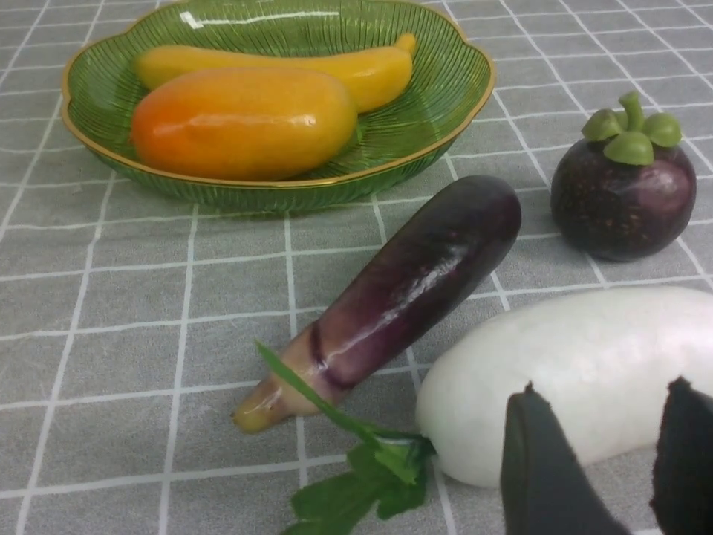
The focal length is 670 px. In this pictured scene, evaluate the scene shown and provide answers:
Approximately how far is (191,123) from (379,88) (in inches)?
5.14

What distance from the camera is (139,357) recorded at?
0.286 metres

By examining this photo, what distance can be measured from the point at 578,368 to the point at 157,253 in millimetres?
213

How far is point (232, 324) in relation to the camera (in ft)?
0.983

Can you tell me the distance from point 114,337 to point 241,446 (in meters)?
0.084

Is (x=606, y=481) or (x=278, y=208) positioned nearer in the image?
(x=606, y=481)

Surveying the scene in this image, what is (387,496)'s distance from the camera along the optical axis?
8.50 inches

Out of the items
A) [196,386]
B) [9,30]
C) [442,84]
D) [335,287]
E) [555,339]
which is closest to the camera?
[555,339]

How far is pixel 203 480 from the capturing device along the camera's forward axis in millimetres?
242

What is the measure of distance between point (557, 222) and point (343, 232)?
106mm

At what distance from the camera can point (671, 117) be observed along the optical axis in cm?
30.8

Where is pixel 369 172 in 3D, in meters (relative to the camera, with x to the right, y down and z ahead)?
(0.006, -0.047, 0.332)

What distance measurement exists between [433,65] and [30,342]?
291 millimetres

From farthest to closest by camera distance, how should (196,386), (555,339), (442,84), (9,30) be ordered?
(9,30)
(442,84)
(196,386)
(555,339)

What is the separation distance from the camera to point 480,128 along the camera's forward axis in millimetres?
423

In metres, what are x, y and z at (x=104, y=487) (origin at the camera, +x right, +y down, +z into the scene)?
(-0.091, 0.079, 0.240)

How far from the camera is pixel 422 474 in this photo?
0.225 meters

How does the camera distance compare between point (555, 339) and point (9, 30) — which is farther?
point (9, 30)

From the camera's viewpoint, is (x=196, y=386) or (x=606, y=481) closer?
(x=606, y=481)

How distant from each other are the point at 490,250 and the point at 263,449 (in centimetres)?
12.7

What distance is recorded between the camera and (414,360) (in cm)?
28.2

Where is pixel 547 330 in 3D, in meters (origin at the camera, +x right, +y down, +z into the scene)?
(0.063, 0.021, 0.223)

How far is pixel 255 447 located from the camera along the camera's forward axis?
0.252 m
